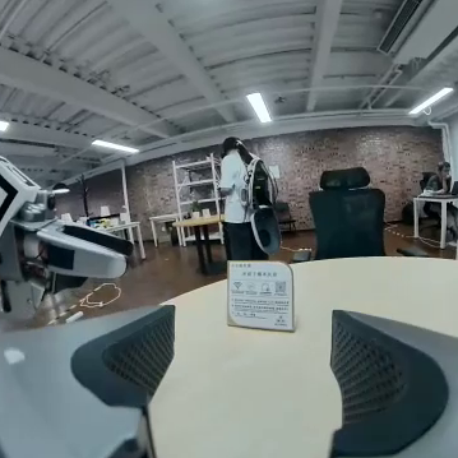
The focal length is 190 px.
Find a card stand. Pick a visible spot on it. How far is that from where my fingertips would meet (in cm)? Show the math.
Where the fingertips would meet: pixel (240, 307), depth ≈ 10.7 cm
Card stand: pixel (260, 296), depth ≈ 30.8 cm
Ahead = object depth − fingertip depth = 30.8 − 10.7 = 20.1 cm
Right of the fingertips ≈ 2.2 cm
Down from the fingertips ≈ 8.0 cm
Total distance = √(ahead² + right² + down²) = √(20.1² + 2.2² + 8.0²) = 21.7 cm
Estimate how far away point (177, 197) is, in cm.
404.7
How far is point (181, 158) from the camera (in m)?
4.55
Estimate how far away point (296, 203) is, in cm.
417.6
